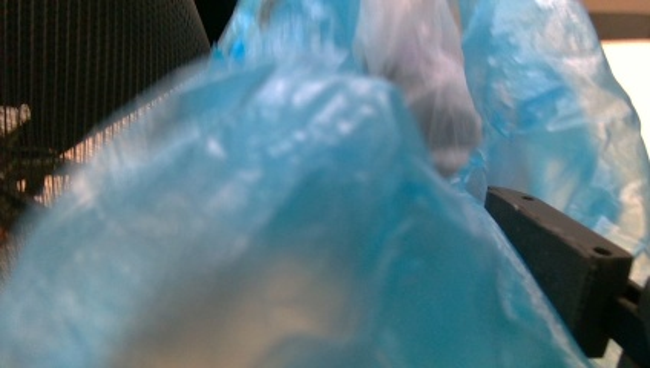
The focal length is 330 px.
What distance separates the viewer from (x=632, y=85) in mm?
332
